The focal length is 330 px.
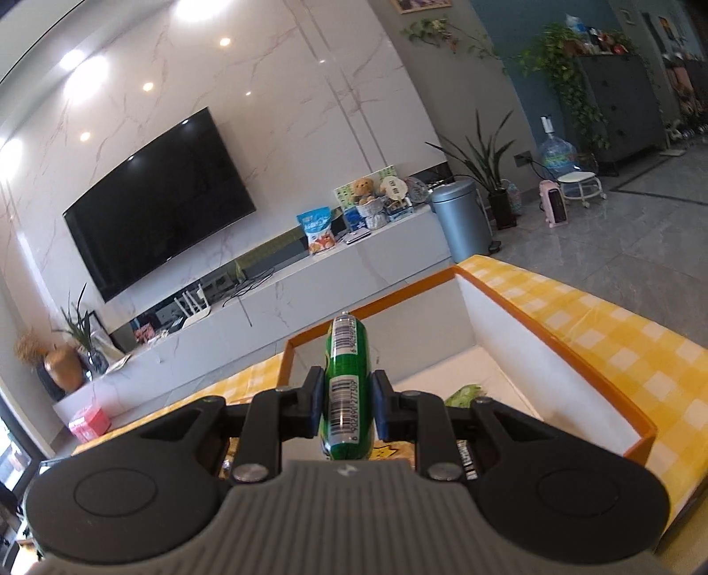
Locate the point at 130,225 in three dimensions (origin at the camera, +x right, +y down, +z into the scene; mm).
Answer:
(-1308, -432, 1639)

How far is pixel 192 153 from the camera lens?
1.589m

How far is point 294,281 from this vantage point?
1.742 metres

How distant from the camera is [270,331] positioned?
1.791m

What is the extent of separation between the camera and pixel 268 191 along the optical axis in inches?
71.47

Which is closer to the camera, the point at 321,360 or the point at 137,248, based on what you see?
the point at 321,360

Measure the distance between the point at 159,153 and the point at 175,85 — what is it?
47.3 centimetres

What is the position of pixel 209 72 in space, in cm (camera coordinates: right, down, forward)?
(-84.4, -136.4, 153.1)

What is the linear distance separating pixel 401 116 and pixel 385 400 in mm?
2062

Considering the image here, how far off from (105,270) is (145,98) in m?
1.124

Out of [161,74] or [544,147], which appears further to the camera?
[544,147]

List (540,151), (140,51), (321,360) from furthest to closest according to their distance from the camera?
(540,151) → (140,51) → (321,360)

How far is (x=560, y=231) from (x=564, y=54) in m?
1.486

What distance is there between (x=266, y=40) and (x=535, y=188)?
6.774 feet

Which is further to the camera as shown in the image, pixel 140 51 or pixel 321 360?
pixel 140 51

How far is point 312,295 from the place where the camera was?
5.825 feet

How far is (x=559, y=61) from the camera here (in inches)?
61.66

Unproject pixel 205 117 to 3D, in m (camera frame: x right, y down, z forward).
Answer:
(-0.810, -1.015, 1.539)

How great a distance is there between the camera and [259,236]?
1.887m

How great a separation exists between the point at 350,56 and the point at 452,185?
1039mm

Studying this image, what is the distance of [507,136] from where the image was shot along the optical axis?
1903 millimetres

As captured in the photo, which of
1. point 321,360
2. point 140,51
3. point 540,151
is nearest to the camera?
point 321,360

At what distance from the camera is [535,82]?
1750 millimetres
